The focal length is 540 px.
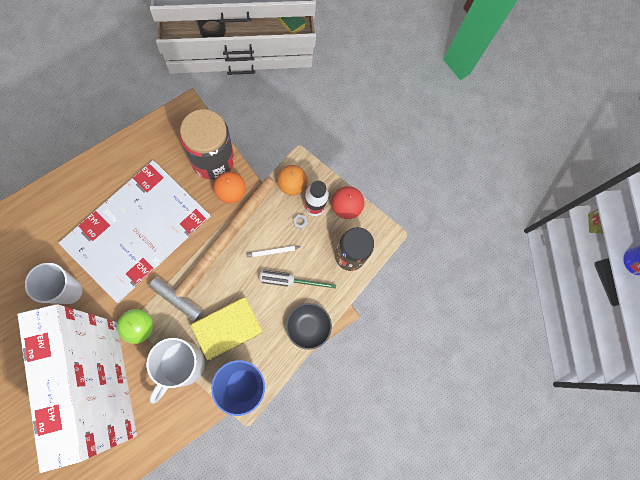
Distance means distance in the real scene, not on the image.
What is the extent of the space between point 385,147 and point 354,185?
0.682ft

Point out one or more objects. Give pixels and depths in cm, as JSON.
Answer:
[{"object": "box", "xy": [74, 385], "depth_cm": 73.6}, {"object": "screwdriver", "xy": [287, 279], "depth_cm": 103.2}, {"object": "bowl", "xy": [308, 326], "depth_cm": 103.4}, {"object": "book", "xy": [134, 231], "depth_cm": 105.1}]

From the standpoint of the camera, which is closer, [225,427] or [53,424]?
[53,424]

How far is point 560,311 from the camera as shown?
2.04 meters

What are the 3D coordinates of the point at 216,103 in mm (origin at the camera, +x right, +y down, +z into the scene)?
(-413, -545, 2142)

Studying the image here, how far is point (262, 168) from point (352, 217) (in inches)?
43.13

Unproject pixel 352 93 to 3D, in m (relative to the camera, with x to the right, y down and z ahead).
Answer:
(0.133, -0.600, 2.197)

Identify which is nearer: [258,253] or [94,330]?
[94,330]

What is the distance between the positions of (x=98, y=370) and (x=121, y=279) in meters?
0.22

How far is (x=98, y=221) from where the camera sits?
3.445 feet

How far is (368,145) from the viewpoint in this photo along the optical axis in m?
2.15

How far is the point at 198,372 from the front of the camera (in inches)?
37.56

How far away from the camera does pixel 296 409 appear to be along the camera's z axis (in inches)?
74.34

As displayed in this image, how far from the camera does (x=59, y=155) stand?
6.705 ft

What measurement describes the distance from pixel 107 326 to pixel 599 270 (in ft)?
4.97

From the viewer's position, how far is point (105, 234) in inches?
41.14

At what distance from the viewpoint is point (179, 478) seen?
180.8 centimetres

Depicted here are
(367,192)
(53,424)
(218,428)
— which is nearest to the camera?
(53,424)
